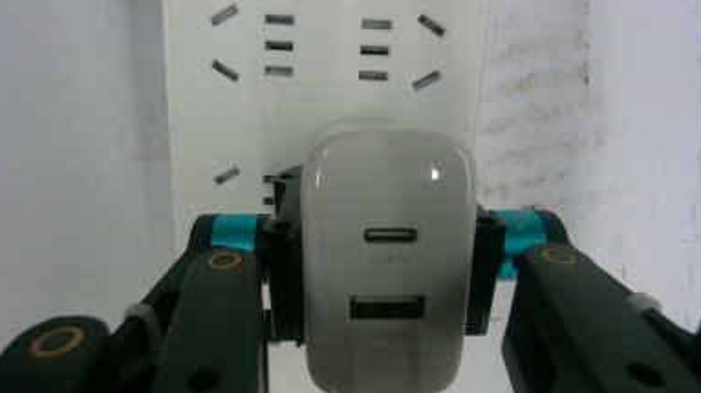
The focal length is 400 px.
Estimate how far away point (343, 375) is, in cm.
6.9
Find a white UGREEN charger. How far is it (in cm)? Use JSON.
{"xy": [388, 178], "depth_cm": 5.7}
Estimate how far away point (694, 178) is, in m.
0.140
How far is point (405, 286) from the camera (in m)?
0.062
